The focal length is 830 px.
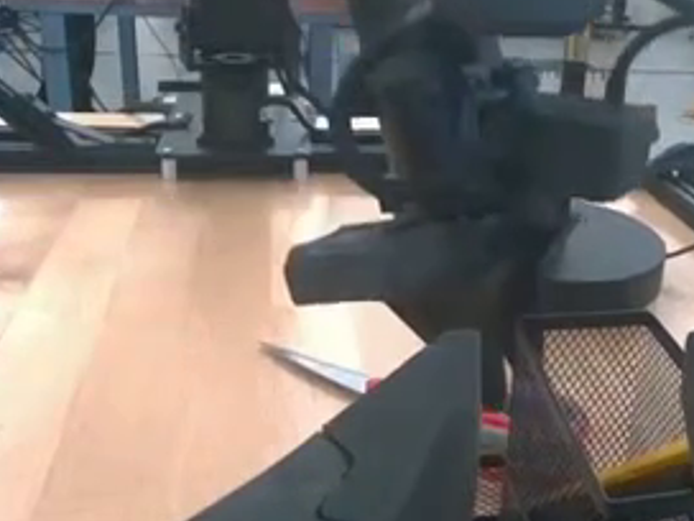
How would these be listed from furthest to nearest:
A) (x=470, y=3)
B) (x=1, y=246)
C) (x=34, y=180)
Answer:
(x=34, y=180) → (x=1, y=246) → (x=470, y=3)

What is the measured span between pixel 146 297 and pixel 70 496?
182 millimetres

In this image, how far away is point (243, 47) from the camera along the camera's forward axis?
687mm

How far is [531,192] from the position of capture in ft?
1.100

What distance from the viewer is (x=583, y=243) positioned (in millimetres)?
540

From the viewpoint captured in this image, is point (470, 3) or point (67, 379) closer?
point (470, 3)

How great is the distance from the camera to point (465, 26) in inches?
10.98

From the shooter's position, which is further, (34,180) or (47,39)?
(47,39)

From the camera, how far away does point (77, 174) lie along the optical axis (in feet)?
2.404

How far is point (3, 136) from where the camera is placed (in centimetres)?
75.5

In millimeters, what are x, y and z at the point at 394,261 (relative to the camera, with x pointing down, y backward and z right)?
(0, -314, 19)

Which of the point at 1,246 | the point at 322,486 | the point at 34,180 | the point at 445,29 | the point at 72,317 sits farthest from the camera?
the point at 34,180

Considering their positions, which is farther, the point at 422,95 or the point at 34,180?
the point at 34,180

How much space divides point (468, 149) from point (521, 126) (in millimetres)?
23

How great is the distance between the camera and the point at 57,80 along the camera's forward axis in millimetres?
1853

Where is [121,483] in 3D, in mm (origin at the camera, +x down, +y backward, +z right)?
(93, -372, -91)

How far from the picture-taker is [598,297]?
0.494 meters

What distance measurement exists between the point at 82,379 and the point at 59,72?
1.550 m

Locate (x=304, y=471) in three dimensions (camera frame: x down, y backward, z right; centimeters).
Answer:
(1.7, -7.0, -0.3)

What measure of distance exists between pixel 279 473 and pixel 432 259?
0.830 feet

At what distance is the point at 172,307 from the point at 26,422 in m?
0.121

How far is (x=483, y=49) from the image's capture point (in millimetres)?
324

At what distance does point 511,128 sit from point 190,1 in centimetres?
41.5
